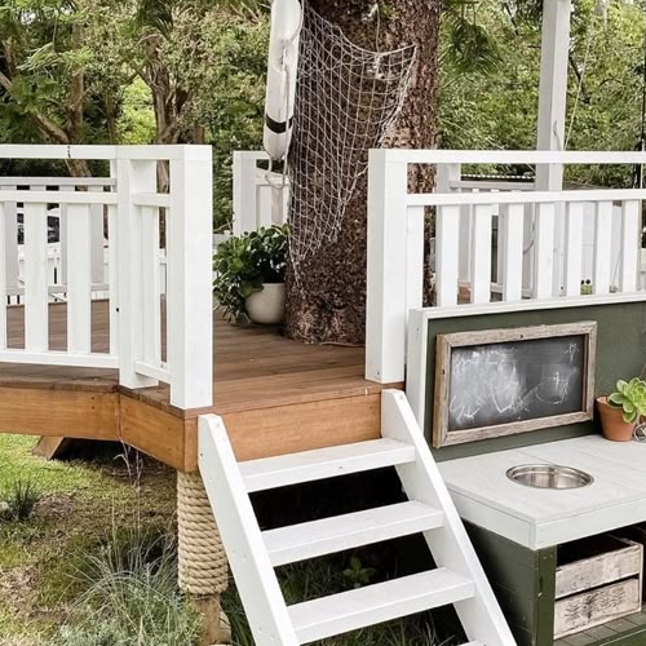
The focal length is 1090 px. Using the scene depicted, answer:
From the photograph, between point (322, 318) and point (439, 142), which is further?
point (439, 142)

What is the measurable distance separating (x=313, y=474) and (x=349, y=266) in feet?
5.14

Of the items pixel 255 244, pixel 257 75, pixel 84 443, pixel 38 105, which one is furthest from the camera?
pixel 38 105

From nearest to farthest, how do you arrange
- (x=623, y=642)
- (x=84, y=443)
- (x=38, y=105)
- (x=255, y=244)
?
(x=623, y=642)
(x=255, y=244)
(x=84, y=443)
(x=38, y=105)

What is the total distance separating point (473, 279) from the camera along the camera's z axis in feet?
13.7

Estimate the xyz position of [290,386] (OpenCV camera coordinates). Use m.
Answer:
(-0.12, 0.23, 3.97)

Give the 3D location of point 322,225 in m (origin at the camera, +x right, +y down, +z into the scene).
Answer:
(0.00, -0.44, 4.93)

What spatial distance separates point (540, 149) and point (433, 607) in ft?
11.2

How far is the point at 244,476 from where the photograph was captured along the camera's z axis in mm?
3446

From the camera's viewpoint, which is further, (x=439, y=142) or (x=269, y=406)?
(x=439, y=142)

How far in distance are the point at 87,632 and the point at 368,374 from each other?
1339 mm

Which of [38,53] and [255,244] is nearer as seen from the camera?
[255,244]

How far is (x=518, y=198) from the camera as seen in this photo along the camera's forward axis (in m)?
4.11

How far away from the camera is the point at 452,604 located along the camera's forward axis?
3583mm

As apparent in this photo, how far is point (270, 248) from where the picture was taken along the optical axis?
5.58 metres

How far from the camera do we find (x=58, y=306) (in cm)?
587

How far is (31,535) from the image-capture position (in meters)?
5.19

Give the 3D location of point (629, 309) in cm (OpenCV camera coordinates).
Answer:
(127, -6, 448)

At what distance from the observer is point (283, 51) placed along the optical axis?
466 centimetres

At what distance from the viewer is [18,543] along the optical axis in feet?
16.7

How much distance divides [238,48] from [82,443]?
6284mm

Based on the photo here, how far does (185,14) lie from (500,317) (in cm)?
889

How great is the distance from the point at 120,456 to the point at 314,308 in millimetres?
2155
